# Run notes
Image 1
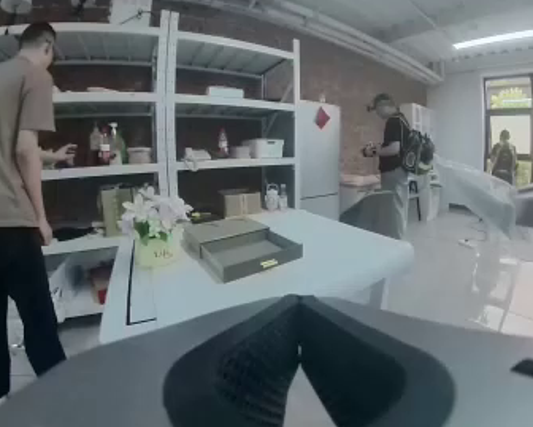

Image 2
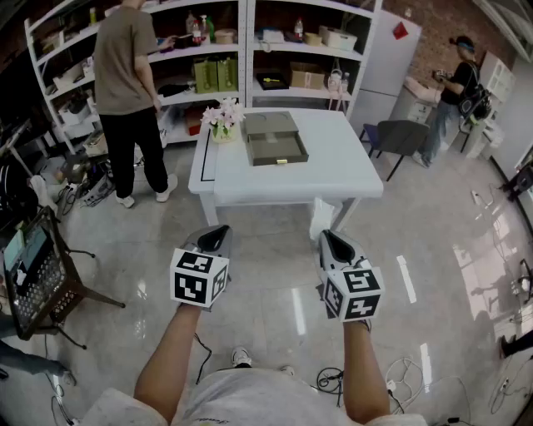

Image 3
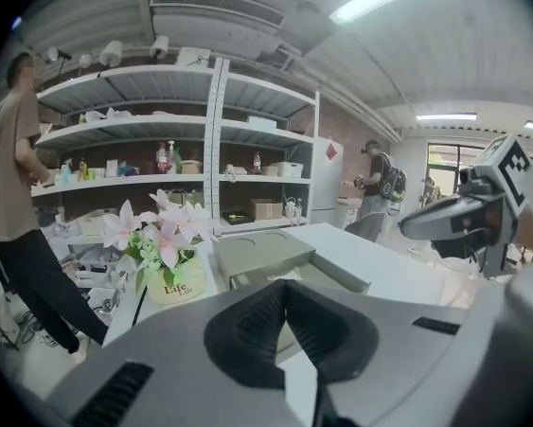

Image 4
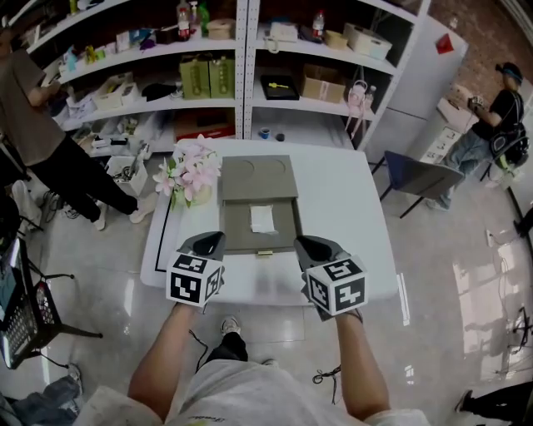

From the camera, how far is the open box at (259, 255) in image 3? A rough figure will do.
Roughly 1 ft.
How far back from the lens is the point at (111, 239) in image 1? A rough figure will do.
Roughly 4 ft.
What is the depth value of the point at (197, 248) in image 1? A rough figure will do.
Roughly 2 ft.
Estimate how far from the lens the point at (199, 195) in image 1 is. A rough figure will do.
Roughly 7 ft.
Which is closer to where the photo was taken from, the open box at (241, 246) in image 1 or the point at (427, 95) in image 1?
The open box at (241, 246) in image 1.
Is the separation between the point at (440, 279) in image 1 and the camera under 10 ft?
Yep.
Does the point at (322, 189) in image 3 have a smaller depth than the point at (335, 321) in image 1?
Nope.
